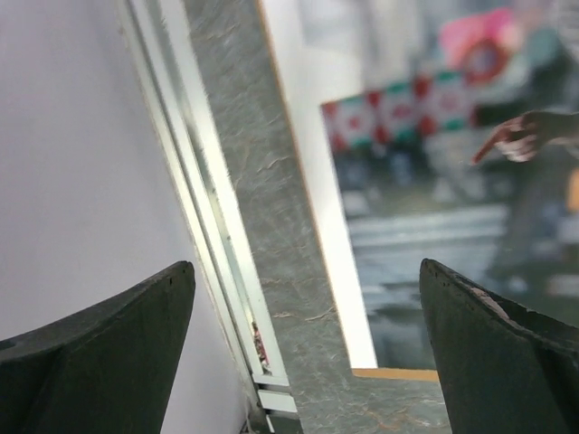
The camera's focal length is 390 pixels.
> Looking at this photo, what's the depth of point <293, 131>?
20.6 cm
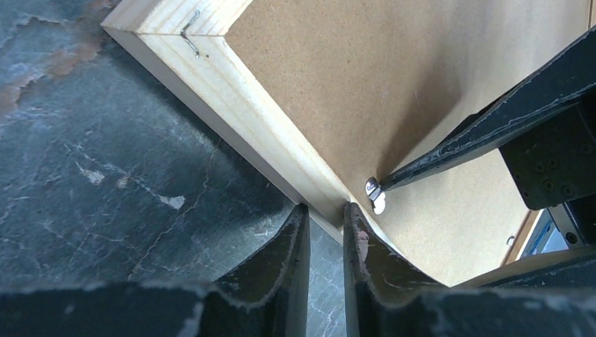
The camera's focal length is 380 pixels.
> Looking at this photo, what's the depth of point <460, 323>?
3.1 cm
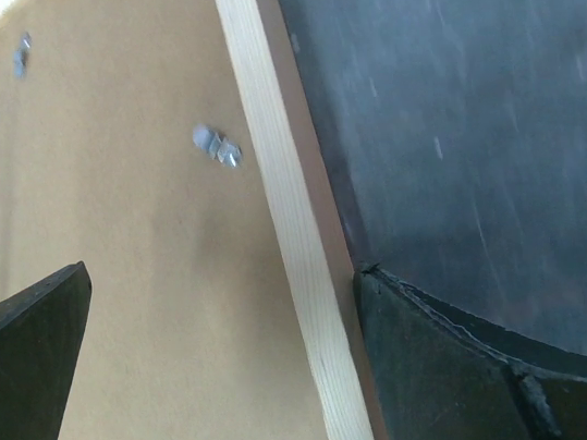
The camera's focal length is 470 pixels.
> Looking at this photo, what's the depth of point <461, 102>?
14.8 cm
